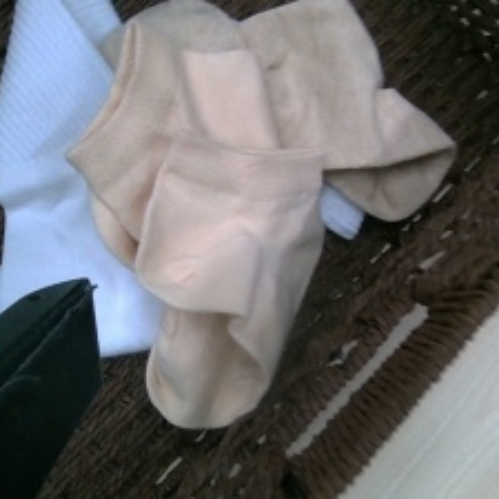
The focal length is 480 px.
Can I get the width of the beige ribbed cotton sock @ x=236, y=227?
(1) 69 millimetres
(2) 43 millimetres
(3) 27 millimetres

(1) 69 millimetres

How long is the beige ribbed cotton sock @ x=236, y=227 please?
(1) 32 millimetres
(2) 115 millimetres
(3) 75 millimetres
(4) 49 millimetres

(2) 115 millimetres

